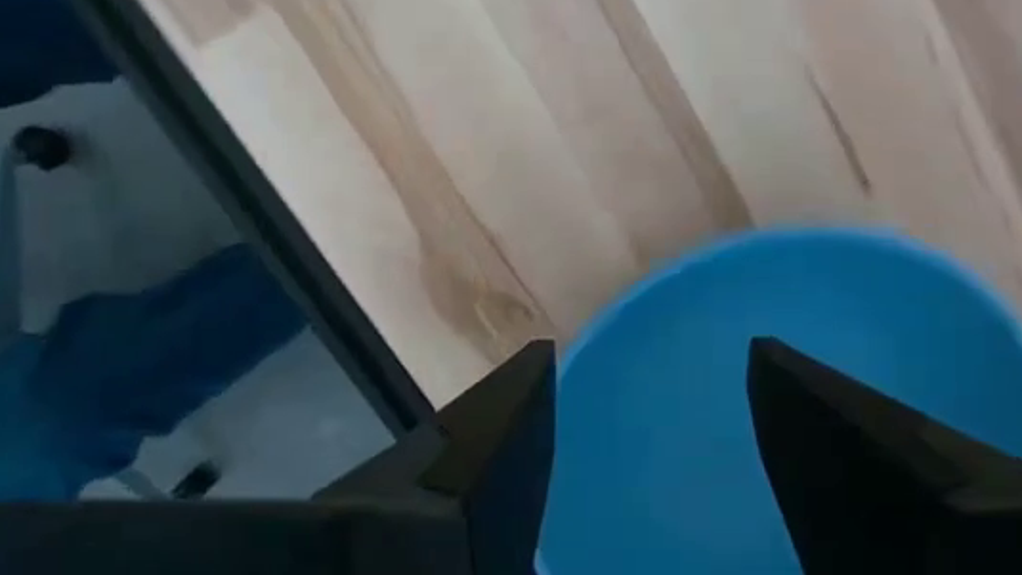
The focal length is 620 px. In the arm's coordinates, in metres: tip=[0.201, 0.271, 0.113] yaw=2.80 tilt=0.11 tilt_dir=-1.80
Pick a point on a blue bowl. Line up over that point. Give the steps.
Blue bowl: at (661, 524)
Spot straight below the gripper: (626, 221)
Offset right in the image ≈ 0.014 m
Offset up in the image ≈ -0.104 m
Image right, in the arm's axes = (cos(yaw), sin(yaw)) = (cos(2.80), sin(2.80)) = (-0.942, 0.335)
Image up, in the arm's axes = (-sin(yaw), cos(yaw)) = (-0.335, -0.942)
Move = offset right * image right + offset up * image up = 0.014 * (-0.942, 0.335) + (-0.104) * (-0.335, -0.942) = (0.022, 0.103) m
Goal = tip + move = (0.201, 0.271) + (0.022, 0.103) = (0.223, 0.374) m
Distance to move = sqrt(0.022^2 + 0.103^2) = 0.105 m
Lined up before moving (within 0.02 m)? 0.105 >= 0.02, so no
